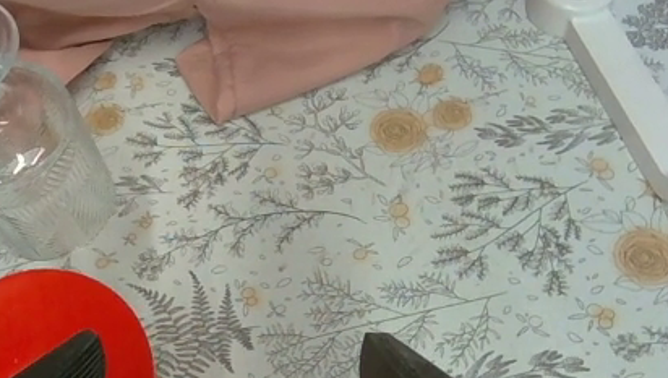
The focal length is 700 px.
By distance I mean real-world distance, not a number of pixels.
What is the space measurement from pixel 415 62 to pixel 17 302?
411mm

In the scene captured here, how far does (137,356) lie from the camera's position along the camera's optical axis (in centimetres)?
18.9

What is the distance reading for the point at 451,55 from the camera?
1.833 ft

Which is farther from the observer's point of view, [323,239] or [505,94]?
[505,94]

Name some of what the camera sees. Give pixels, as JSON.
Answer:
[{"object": "red wine glass", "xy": [36, 354]}]

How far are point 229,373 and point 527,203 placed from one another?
0.228m

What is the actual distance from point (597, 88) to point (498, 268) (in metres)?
0.160

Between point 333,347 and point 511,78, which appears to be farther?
point 511,78

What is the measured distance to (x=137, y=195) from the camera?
1.634 ft

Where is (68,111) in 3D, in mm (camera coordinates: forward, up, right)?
(299, 34, -116)

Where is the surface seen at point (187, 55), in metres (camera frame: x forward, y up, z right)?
(0.555, 0.104, -0.117)

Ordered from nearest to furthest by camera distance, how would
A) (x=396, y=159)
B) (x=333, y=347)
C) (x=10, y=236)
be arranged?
1. (x=10, y=236)
2. (x=333, y=347)
3. (x=396, y=159)

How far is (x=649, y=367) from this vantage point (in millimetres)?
433

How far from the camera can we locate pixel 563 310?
452 millimetres

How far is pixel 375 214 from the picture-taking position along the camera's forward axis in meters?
0.488

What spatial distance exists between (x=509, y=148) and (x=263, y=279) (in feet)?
0.642

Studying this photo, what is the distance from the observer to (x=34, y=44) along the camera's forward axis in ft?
1.715

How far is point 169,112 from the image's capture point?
0.536m
